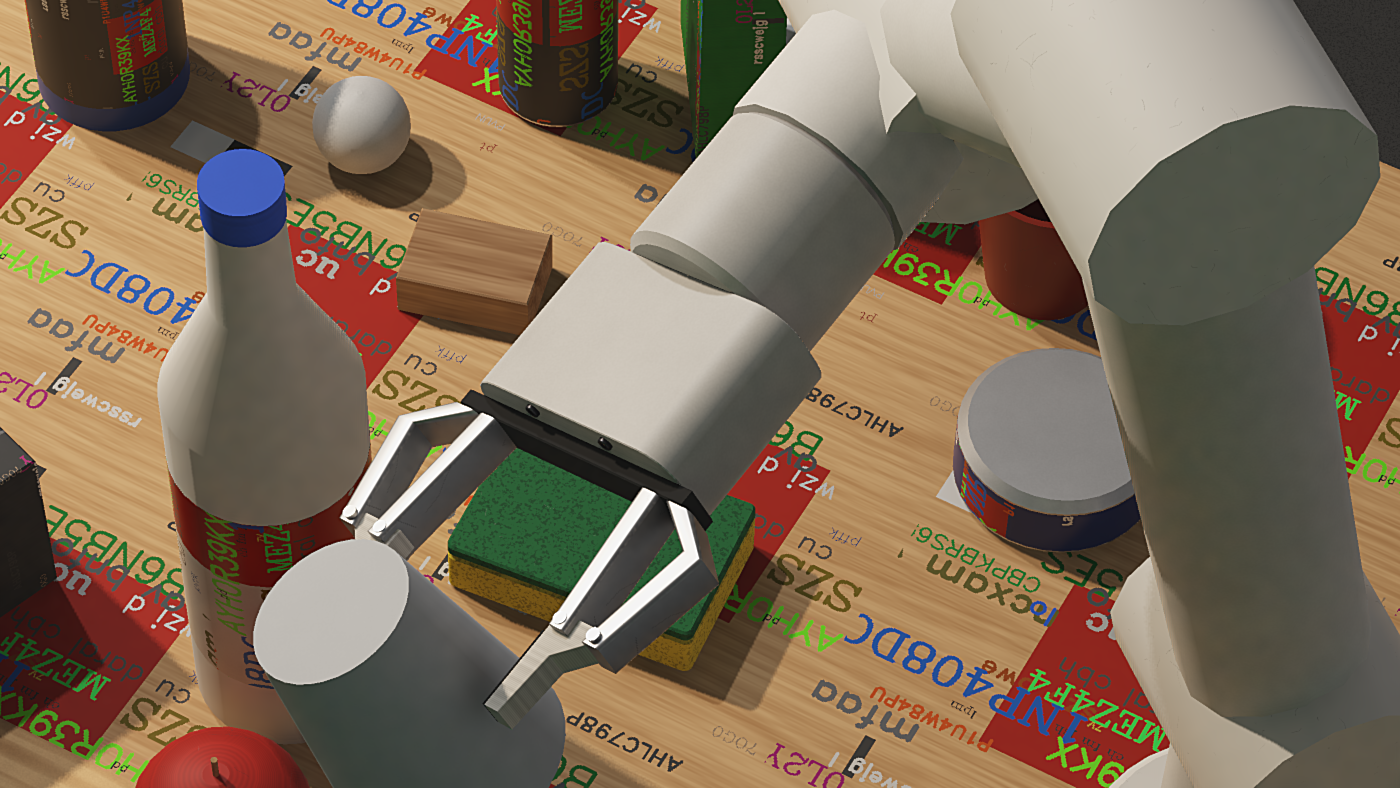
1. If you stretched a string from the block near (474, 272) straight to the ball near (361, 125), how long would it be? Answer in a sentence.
The straight-line distance between the block near (474, 272) and the ball near (361, 125) is 0.3 ft.
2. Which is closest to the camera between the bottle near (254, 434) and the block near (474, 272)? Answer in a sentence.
Looking at the bottle near (254, 434) and the block near (474, 272), what sits nearer the lens is the bottle.
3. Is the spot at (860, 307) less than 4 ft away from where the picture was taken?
No.
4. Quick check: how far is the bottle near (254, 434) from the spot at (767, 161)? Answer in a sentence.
The segment joining the bottle near (254, 434) and the spot at (767, 161) has a length of 0.9 ft.
